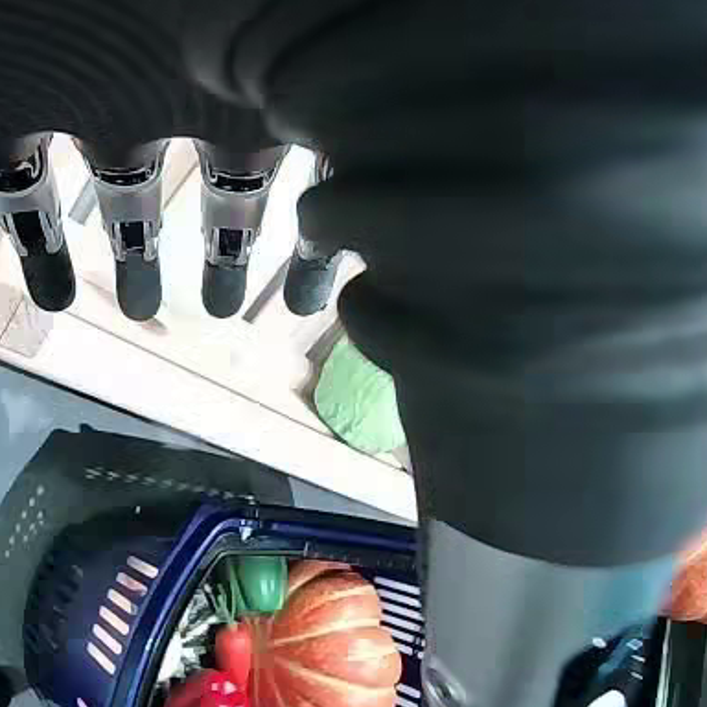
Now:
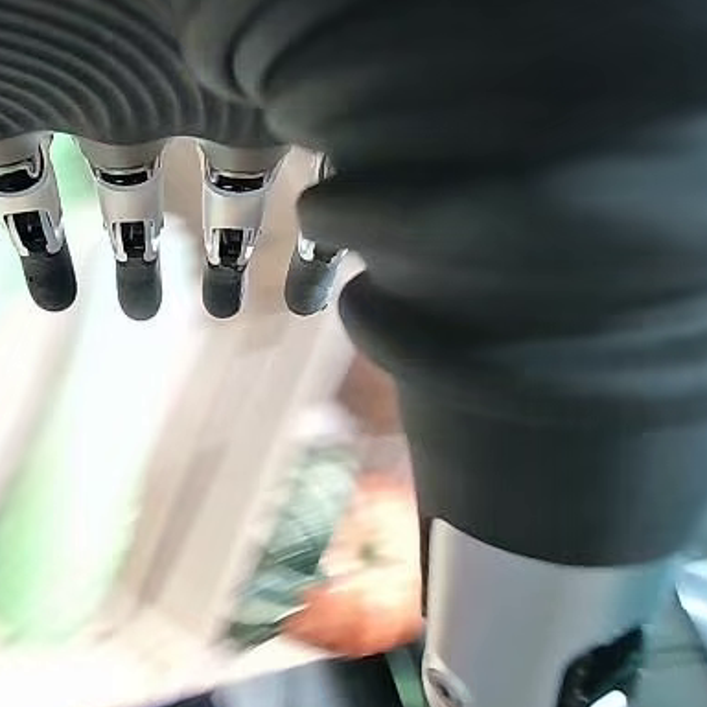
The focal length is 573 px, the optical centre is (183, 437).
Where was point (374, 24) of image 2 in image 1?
on the gripper
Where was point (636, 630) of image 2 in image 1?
on the gripper
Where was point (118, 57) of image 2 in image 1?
on the gripper
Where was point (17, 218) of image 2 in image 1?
on the gripper
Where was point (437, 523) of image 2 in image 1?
on the gripper
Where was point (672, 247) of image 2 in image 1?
on the gripper
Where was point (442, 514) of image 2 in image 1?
on the gripper
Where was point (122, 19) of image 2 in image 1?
on the gripper
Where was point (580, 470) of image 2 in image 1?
on the gripper
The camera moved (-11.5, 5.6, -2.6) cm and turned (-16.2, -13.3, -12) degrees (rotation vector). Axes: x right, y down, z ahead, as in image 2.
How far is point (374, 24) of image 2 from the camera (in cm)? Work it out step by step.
Same point in image 1: it moves with the camera, so can't triangulate
Depth by eye ≈ 4.7 cm
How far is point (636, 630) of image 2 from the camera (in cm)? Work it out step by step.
Same point in image 1: it moves with the camera, so can't triangulate
Depth by eye ≈ 7.0 cm
